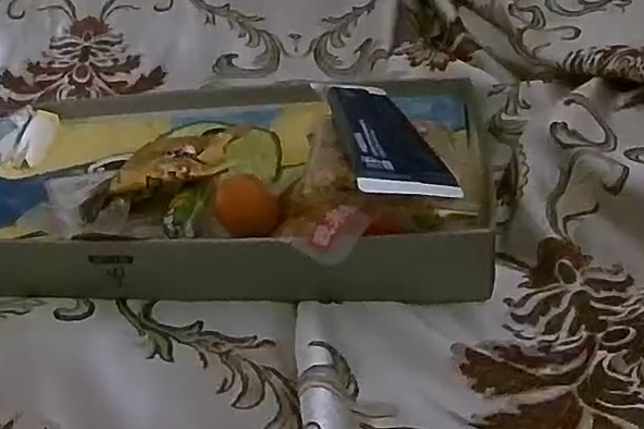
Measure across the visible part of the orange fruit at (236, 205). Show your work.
Physical size ≈ 3.3 cm
Endpoints: (212, 205), (279, 205)
Apparent size = 279 - 212 = 67 px
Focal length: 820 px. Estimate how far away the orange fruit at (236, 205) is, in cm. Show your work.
Distance = focal length · physical size / apparent size = 820 · 3.3 / 67 = 40.4 cm
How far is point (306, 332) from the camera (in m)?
0.354
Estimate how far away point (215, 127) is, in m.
0.609
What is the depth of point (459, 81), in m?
0.558
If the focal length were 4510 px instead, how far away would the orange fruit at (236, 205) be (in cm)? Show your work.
Distance = focal length · physical size / apparent size = 4510 · 3.3 / 67 = 222.1 cm
